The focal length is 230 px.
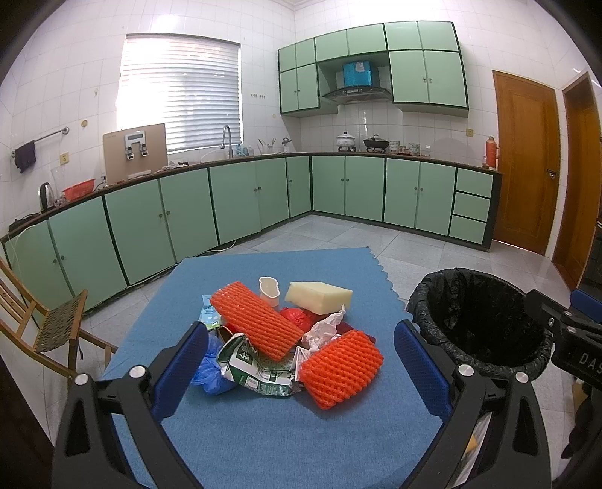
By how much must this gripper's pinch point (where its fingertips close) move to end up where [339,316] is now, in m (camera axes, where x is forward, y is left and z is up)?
(0.202, -0.058, -0.055)

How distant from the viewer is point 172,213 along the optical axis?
147.7 cm

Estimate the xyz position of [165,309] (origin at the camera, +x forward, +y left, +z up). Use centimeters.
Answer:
(42.3, 28.9, -11.4)

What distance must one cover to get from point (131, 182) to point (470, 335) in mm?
1853

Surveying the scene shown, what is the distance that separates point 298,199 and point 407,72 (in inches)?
73.17

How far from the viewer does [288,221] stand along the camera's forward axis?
256.7 centimetres

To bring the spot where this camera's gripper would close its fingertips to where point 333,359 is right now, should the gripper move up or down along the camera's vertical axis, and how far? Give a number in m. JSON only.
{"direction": "down", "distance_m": 0.088}

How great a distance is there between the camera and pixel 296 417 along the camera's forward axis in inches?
8.96

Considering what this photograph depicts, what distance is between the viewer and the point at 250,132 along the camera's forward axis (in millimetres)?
2353

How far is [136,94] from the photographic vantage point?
1.232 metres

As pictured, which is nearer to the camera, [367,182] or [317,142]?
[367,182]

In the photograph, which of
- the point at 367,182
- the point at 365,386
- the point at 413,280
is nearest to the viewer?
the point at 365,386

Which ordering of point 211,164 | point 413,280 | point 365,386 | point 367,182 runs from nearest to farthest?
point 365,386, point 413,280, point 211,164, point 367,182

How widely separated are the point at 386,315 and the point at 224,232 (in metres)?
1.738

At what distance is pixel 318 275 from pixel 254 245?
5.106 ft

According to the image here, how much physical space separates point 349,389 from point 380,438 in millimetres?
74

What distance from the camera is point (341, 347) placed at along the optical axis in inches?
10.65

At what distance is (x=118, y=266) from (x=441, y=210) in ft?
8.719

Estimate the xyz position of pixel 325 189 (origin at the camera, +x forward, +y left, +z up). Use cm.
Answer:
(256.0, -28.2, 77.0)

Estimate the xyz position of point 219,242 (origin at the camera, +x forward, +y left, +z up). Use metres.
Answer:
(1.883, 0.690, 0.115)

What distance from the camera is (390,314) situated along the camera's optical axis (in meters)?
0.390

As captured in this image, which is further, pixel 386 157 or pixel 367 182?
pixel 367 182

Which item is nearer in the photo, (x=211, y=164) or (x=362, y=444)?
(x=362, y=444)

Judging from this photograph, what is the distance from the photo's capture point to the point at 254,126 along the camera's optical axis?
2377mm

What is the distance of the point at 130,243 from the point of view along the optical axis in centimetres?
126.3

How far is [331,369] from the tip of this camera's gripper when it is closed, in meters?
0.152

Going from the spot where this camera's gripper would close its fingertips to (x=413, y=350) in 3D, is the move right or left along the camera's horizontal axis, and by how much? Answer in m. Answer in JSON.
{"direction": "right", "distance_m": 0.048}
